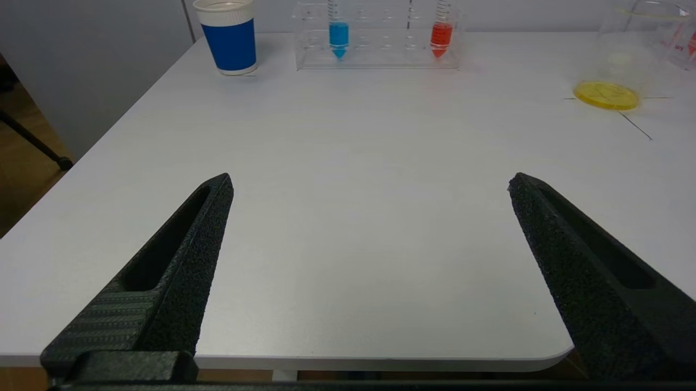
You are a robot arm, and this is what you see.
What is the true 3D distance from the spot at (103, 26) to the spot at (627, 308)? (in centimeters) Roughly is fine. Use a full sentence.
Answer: The straight-line distance between the spot at (103, 26) and the spot at (627, 308) is 89cm.
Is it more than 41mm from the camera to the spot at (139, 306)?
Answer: Yes.
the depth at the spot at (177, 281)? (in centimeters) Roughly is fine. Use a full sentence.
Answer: The spot at (177, 281) appears at a camera distance of 8cm.
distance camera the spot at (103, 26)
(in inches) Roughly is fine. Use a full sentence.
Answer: In this image, the depth of the spot at (103, 26) is roughly 27in.
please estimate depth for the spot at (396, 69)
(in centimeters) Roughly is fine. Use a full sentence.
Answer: The camera sees the spot at (396, 69) at a depth of 52cm.
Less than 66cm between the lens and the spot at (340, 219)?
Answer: Yes.
